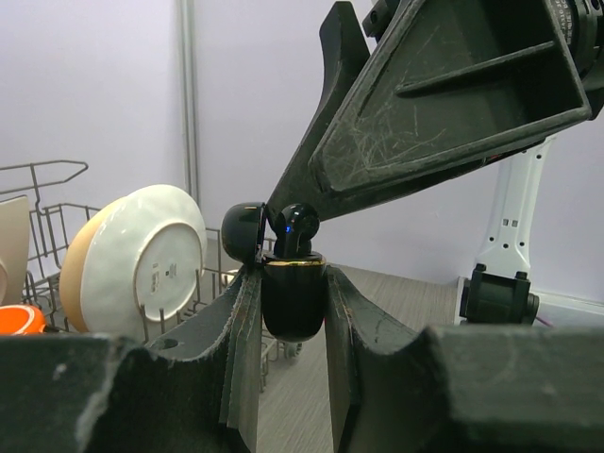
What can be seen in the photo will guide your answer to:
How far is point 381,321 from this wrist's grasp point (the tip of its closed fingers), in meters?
0.065

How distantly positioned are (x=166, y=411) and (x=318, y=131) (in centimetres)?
12.7

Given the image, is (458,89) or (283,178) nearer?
(458,89)

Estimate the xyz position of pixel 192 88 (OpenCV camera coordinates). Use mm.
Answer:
(-286, -365, 959)

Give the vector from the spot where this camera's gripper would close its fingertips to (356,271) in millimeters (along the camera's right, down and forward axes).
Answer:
(124, 79, 691)

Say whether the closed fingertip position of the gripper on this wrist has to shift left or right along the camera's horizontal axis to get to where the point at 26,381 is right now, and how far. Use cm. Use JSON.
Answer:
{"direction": "left", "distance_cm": 2.1}

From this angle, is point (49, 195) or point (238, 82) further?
point (238, 82)

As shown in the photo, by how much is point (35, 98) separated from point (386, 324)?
0.793m

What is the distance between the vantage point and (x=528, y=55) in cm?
10.6

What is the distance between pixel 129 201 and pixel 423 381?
0.434 metres

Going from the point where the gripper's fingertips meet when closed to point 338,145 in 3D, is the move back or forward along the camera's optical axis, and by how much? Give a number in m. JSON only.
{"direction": "back", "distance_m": 0.053}

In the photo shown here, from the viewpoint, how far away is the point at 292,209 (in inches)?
5.15

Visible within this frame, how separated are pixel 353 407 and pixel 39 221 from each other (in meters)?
0.734

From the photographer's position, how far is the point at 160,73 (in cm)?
89.3

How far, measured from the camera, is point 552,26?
0.342 feet

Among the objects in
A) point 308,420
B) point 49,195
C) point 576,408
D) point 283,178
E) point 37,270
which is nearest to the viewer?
point 576,408

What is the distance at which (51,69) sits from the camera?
2.190 ft

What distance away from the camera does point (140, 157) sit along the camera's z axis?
2.881 ft

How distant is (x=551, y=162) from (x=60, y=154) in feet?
3.078

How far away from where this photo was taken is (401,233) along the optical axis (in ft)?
2.762

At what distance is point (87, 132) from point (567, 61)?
83.7 centimetres

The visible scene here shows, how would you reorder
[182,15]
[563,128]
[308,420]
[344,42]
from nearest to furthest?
[563,128] → [344,42] → [308,420] → [182,15]

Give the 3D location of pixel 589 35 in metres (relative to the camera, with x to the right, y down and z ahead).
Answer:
(0.120, -0.081, 0.154)

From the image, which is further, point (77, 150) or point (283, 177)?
point (77, 150)

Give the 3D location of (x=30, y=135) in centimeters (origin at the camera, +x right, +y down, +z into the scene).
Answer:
(-48.5, -16.6, 65.3)

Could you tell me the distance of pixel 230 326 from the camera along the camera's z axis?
8.6 centimetres

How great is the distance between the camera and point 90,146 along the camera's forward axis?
759 millimetres
